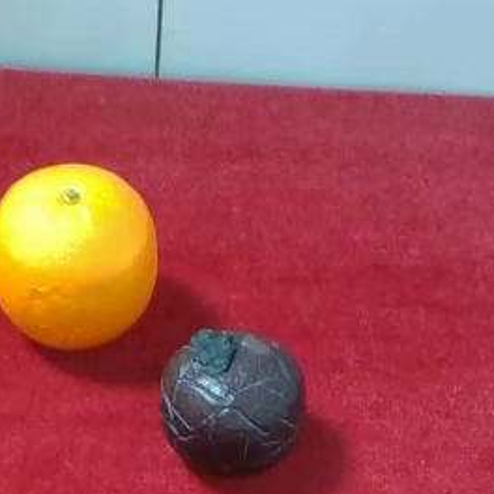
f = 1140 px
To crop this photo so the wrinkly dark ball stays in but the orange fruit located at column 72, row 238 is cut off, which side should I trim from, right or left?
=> Left.
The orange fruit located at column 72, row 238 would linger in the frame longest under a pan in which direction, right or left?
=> Left.
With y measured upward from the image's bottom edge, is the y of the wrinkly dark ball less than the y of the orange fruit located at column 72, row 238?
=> Yes.
